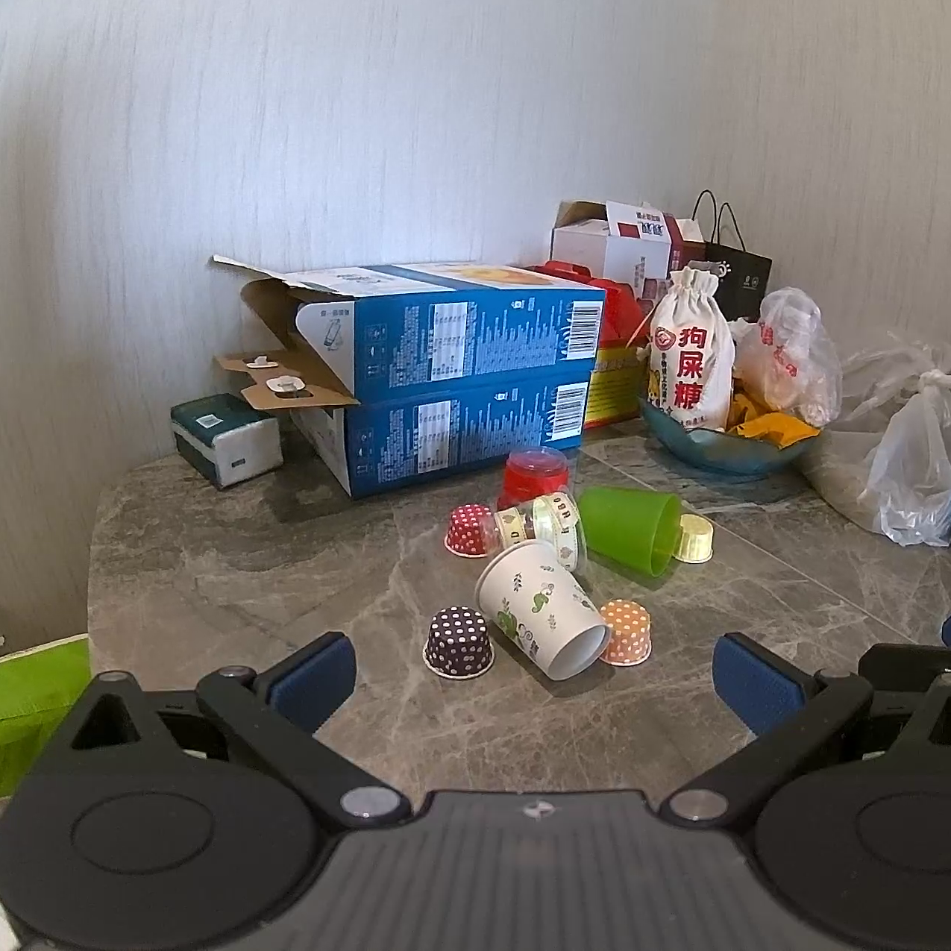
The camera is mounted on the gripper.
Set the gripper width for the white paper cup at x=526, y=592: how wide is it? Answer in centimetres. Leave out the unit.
5.8
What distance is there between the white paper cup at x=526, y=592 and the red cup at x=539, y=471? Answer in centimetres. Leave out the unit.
15.3
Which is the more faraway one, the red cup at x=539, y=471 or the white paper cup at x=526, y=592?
red cup
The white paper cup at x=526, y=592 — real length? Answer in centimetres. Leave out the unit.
9.8
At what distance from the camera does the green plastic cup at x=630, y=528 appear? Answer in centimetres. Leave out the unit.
45.8
